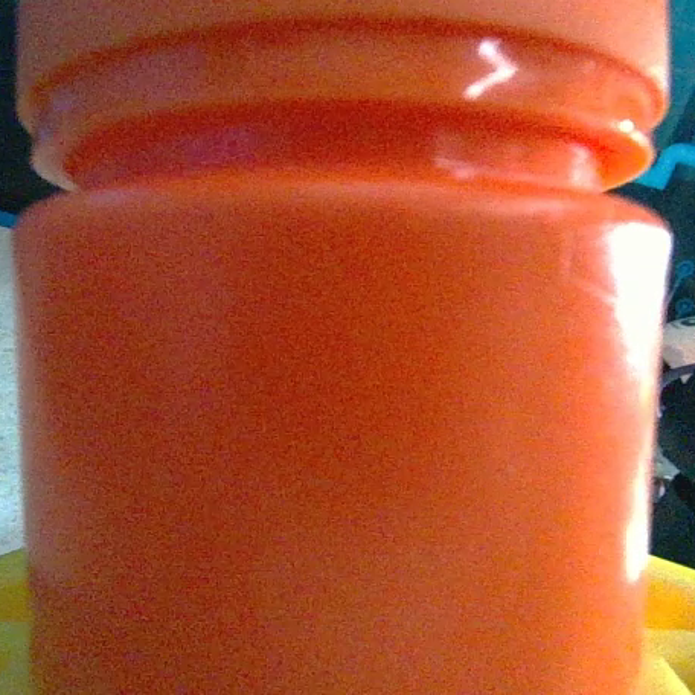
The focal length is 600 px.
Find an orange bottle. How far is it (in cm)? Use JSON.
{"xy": [340, 299], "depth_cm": 4.2}
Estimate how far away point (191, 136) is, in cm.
4.7
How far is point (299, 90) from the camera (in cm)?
4.4
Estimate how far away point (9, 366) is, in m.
0.45
